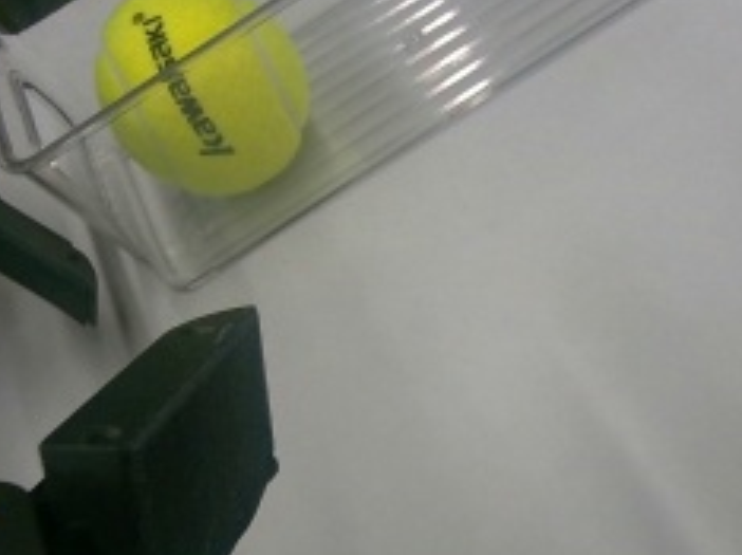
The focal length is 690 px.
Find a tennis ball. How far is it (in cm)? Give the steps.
Position in the image: (204, 87)
Edge pixels: (132, 150), (273, 23)
Size in pixels = √((273 - 132)² + (150 - 23)²) = 190 px
Physical size ≈ 6.1 cm
Depth = focal length · physical size / size in pixels = 690 · 6.1 / 190 = 22.2 cm
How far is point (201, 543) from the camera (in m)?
0.08
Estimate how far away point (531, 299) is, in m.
0.21
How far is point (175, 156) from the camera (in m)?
0.22
